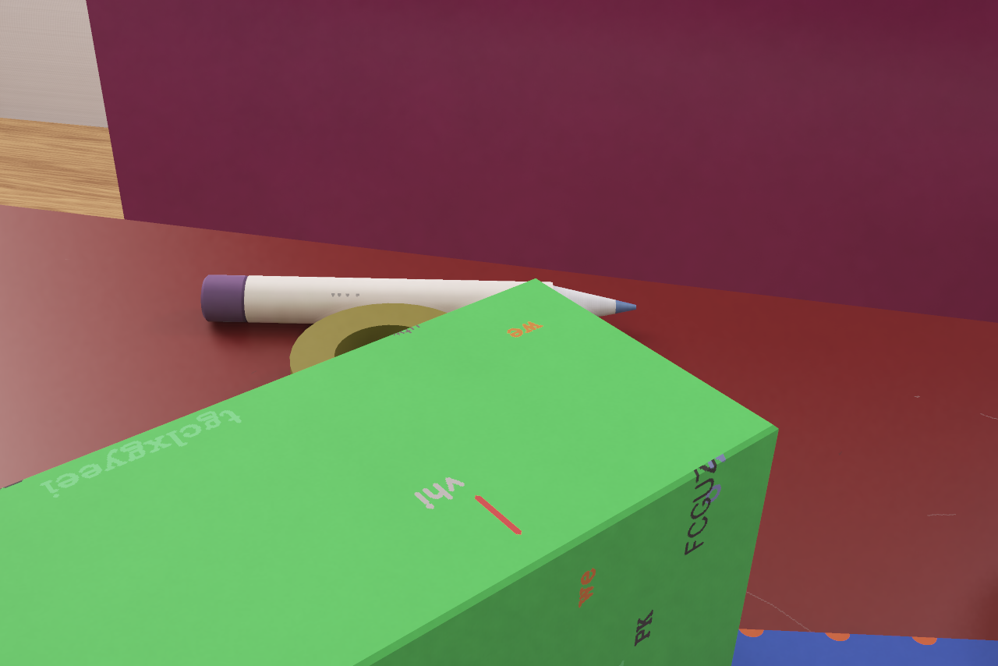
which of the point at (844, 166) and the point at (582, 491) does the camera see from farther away The point at (844, 166).
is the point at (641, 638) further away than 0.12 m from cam Yes.
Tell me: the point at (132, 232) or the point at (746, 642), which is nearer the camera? The point at (746, 642).
